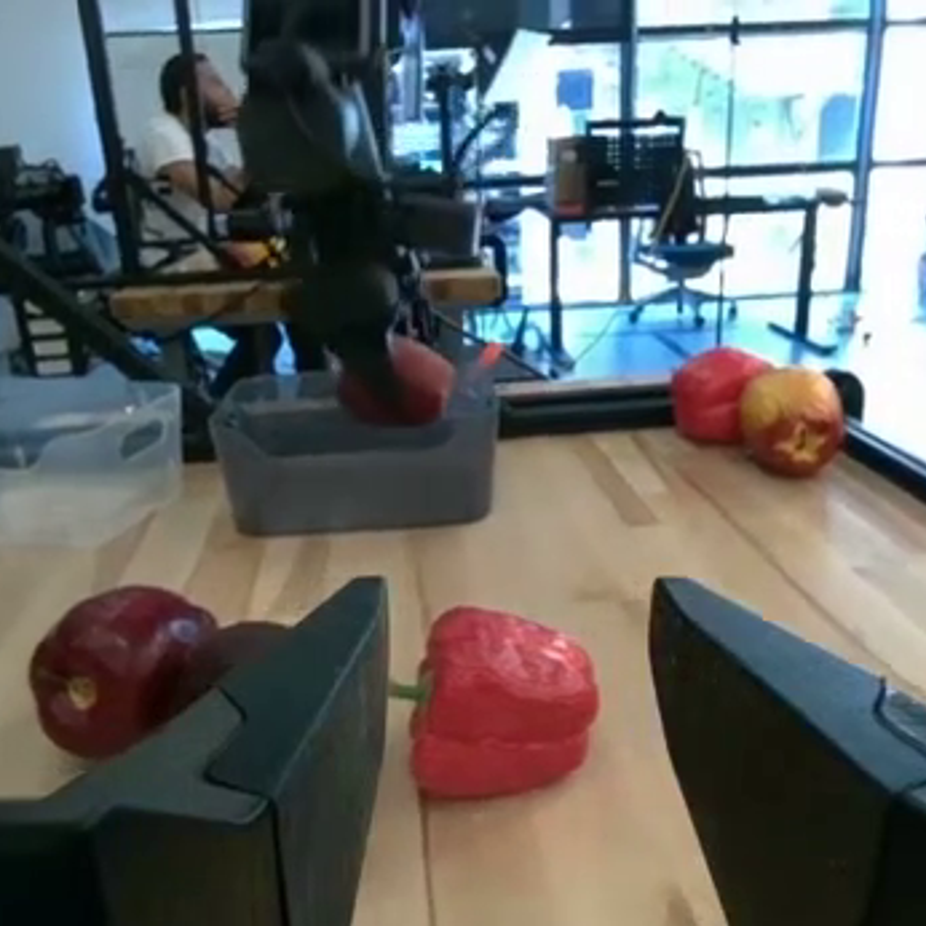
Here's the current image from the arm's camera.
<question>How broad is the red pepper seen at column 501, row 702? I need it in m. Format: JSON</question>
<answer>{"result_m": 0.071}</answer>
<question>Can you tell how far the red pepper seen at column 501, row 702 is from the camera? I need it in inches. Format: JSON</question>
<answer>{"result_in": 13.0}</answer>
